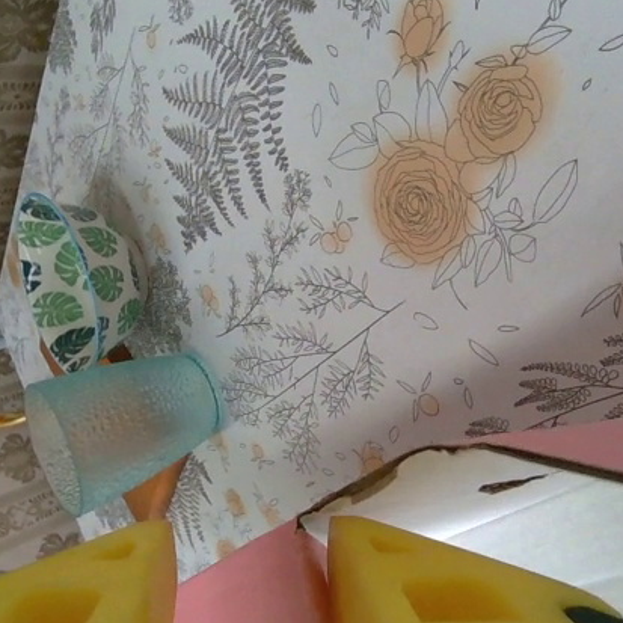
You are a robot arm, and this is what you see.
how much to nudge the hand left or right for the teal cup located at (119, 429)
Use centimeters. About 6.4 cm left.
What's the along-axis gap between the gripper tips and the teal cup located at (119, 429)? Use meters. Roughly 0.184 m ahead of the tips.
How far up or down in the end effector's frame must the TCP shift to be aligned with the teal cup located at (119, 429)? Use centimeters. Shift 10.8 cm down.
